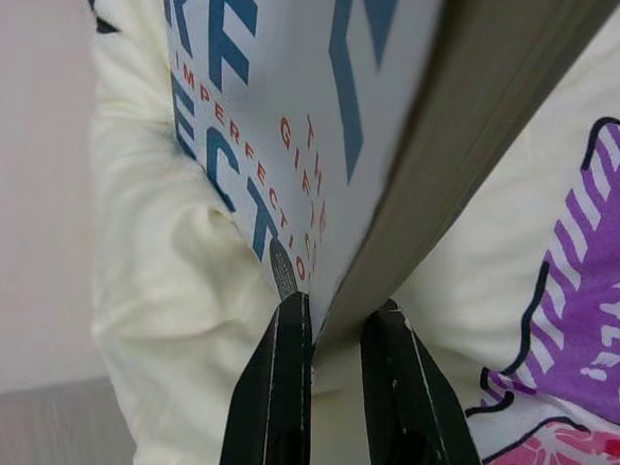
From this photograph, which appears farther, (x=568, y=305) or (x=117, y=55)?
(x=117, y=55)

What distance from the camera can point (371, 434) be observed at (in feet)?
0.271

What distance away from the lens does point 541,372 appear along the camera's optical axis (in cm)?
16.3

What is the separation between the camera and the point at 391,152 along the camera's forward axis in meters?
0.053

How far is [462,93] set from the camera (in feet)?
0.151

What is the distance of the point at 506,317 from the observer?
0.168m

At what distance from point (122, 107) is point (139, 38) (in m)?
0.037

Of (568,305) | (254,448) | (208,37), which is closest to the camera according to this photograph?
(254,448)

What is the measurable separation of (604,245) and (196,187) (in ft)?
0.525

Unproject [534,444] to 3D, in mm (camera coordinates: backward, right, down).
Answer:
(-165, 85, 80)

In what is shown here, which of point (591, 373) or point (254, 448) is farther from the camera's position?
point (591, 373)

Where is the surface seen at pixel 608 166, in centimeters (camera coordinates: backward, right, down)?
(-15.8, 10.9, -2.4)

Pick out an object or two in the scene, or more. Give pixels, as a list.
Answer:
- book (385, 116)

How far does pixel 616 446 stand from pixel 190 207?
7.42 inches

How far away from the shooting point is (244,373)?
7.7 centimetres

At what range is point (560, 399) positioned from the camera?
162 mm

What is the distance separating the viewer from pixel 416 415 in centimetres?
6.9

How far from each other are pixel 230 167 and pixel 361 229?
98mm
